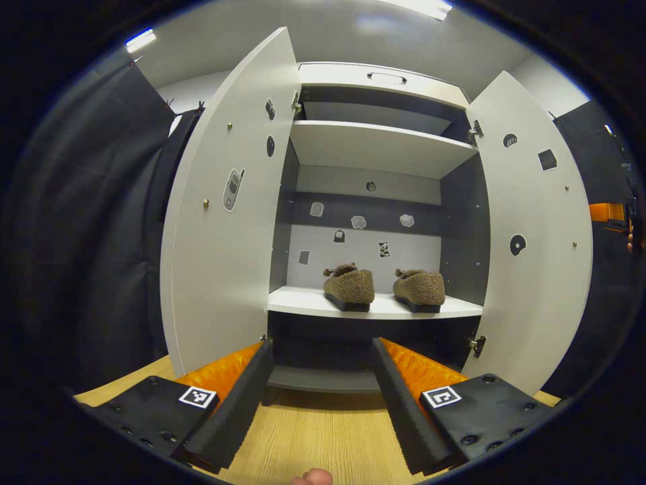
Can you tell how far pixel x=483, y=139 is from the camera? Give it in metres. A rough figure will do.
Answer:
about 0.40 m
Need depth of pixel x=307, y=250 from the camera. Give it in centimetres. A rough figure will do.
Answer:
about 72 cm
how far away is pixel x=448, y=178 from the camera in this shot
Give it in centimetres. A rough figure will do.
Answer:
about 66 cm
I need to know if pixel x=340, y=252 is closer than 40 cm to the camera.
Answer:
nope
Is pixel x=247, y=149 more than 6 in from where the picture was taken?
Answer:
yep
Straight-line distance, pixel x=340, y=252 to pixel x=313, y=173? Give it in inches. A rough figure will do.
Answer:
about 13 in
